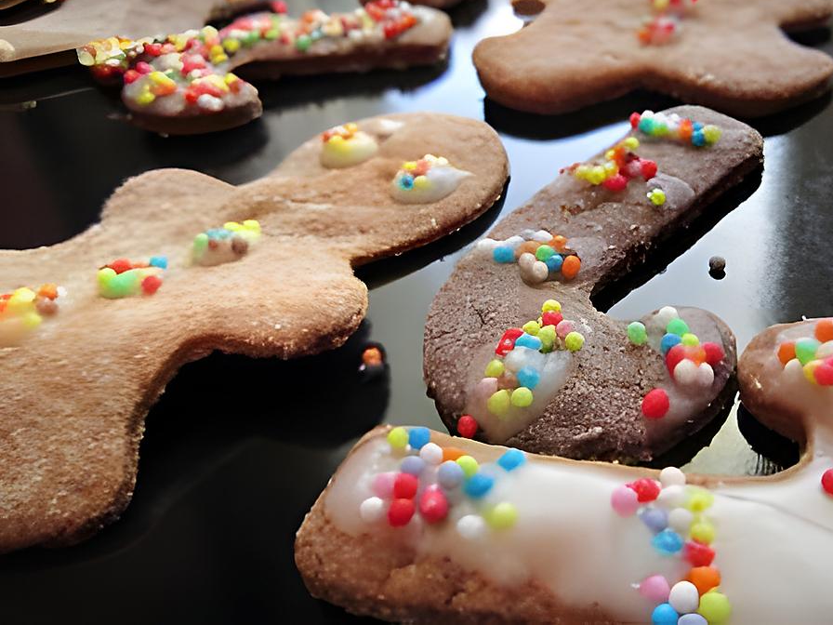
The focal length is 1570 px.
Edge to edge, the chocolate glazed cookie at (553, 320) spans 4.2 centimeters.
Looking through the camera, the chocolate glazed cookie at (553, 320) is about 16.6 centimeters away.
